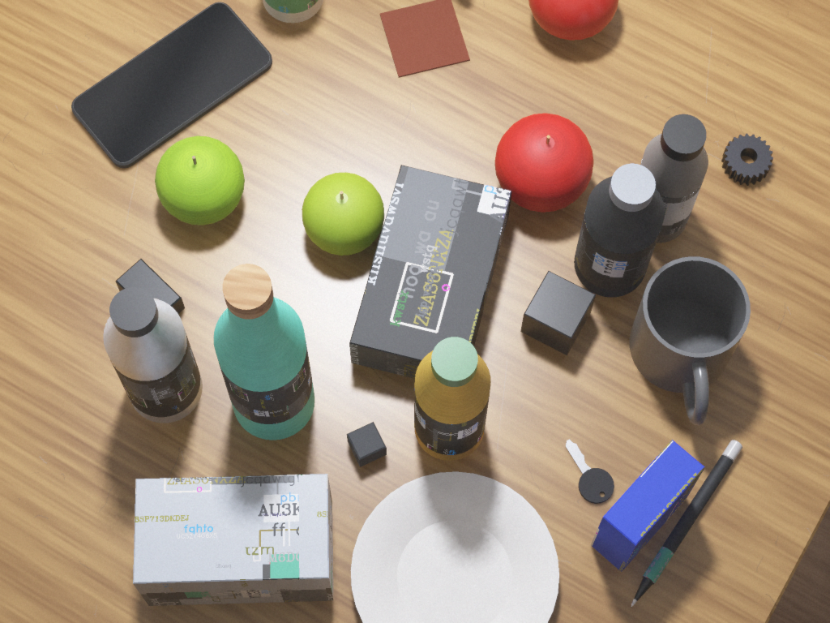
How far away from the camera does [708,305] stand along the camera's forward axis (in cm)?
130.9

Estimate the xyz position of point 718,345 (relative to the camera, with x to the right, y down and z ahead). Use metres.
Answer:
(0.224, 0.025, 1.304)

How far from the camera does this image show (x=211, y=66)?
137.7 cm

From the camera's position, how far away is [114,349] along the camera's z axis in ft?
3.840

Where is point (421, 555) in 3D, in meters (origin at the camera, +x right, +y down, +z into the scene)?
(0.004, 0.172, 1.248)

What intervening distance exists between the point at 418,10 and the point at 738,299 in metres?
0.355

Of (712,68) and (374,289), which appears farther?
(712,68)

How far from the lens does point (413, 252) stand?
50.55 inches

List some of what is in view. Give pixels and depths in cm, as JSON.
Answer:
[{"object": "bottle", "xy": [678, 170], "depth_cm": 123.0}, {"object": "box", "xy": [647, 505], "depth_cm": 117.8}]

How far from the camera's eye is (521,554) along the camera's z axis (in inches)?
48.96

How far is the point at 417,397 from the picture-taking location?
118.6 cm

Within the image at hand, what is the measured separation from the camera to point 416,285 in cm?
127.5

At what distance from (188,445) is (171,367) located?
0.109 metres

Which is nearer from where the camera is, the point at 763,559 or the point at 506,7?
the point at 763,559

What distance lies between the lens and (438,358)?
3.746 feet

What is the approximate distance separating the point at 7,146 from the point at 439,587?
1.564 feet

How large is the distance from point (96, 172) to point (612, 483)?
457 millimetres

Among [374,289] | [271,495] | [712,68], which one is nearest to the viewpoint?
[271,495]
